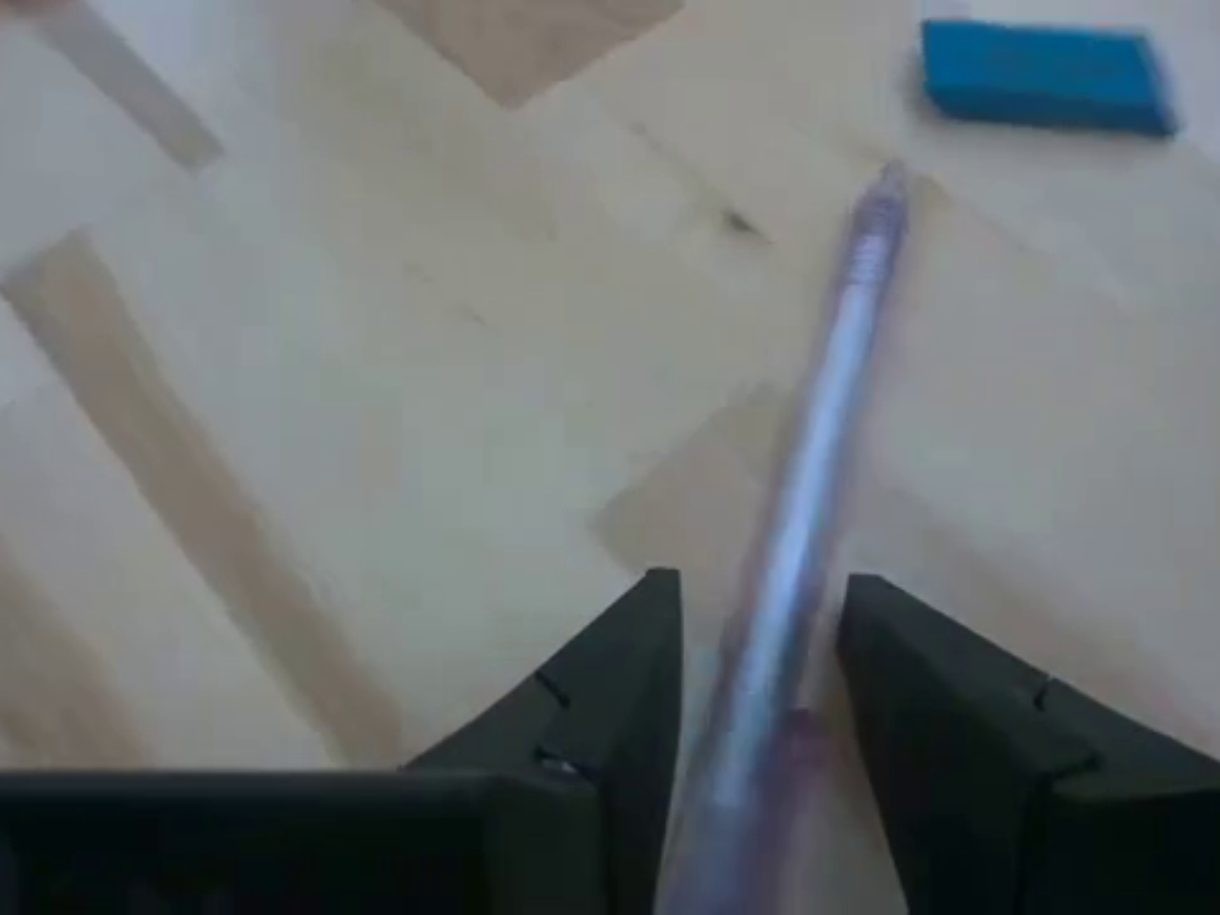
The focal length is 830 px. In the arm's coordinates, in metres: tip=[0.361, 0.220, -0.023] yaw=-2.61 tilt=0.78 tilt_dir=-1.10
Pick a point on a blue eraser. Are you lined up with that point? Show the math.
Blue eraser: at (1017, 74)
Spot straight below the gripper: (769, 603)
Error right in the image ≈ 0.047 m
Error up in the image ≈ 0.093 m
Image right, in the arm's axes = (cos(yaw), sin(yaw)) = (cos(-2.61), sin(-2.61)) = (-0.862, -0.507)
Image up, in the arm's axes = (-sin(yaw), cos(yaw)) = (0.507, -0.862)
Move = error right × image right + error up × image up = 0.047 × (-0.862, -0.507) + 0.093 × (0.507, -0.862) = (0.007, -0.104) m
Target = tip + move = (0.361, 0.220) + (0.007, -0.104) = (0.368, 0.116) m
Length of the move = √(0.007² + (-0.104)²) = 0.104 m
Lined up (within 0.02 m)? 0.104 ≥ 0.02, so no
